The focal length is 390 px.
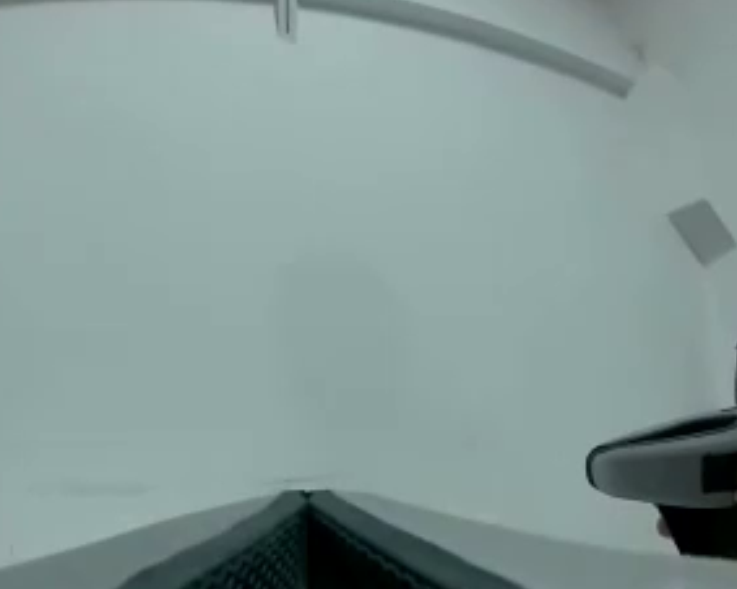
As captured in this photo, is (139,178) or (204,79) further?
(204,79)

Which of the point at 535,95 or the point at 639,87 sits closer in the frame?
the point at 535,95

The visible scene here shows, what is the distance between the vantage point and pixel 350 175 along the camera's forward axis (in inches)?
31.44

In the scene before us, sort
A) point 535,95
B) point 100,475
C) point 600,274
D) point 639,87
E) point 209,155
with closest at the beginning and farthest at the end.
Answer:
point 100,475
point 209,155
point 600,274
point 535,95
point 639,87

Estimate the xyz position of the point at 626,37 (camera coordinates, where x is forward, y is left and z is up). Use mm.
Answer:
(1448, -1164, 1101)

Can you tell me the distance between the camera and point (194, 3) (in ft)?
2.591

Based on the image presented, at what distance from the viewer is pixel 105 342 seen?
548 mm

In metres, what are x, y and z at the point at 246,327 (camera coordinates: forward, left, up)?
(0.641, 0.206, -0.056)

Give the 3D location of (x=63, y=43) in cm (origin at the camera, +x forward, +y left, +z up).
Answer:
(64.5, 67.0, 59.3)

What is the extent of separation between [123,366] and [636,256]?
4.374 ft

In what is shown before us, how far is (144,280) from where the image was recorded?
0.597 meters

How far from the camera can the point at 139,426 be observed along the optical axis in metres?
0.535

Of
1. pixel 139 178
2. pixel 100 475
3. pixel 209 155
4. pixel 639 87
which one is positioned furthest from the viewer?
pixel 639 87

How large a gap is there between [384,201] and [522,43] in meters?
0.829

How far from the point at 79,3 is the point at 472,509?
1453 millimetres

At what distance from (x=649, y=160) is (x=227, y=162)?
1.452m

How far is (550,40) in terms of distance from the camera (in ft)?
3.810

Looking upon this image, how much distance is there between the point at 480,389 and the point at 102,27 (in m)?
1.170

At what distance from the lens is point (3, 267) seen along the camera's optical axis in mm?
507

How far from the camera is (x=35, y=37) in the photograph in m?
0.622

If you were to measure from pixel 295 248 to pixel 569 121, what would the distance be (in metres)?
0.998

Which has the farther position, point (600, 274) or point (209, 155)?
point (600, 274)

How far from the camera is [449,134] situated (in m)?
0.936
